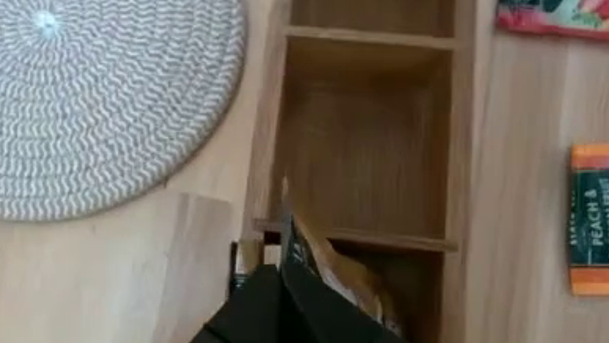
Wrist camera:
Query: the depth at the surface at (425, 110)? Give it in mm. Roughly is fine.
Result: 235 millimeters
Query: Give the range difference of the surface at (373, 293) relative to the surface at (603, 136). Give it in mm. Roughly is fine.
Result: -70 millimeters
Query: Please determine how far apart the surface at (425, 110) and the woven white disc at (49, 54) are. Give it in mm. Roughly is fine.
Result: 180 millimeters
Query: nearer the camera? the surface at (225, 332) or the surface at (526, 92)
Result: The surface at (225, 332)
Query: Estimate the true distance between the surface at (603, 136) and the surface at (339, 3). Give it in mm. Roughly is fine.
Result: 133 millimeters
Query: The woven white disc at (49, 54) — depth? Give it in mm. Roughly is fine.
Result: 238 millimeters
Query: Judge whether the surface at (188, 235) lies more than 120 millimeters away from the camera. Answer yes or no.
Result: Yes
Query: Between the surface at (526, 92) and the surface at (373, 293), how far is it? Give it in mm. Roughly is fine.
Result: 132 millimeters
